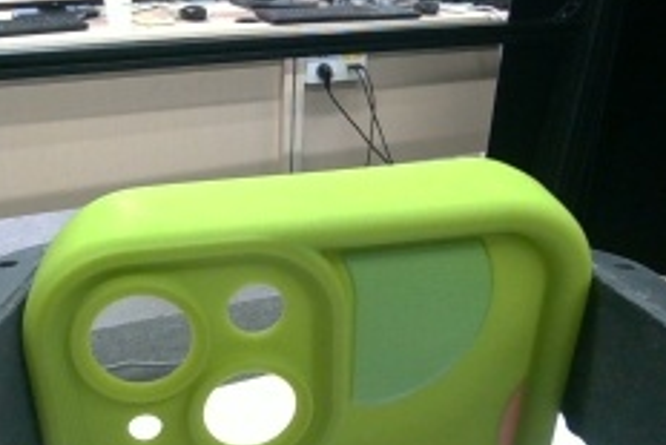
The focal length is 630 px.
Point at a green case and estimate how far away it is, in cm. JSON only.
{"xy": [282, 357], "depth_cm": 7.7}
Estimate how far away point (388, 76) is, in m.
1.71
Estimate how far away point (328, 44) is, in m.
1.11
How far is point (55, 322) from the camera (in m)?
0.07
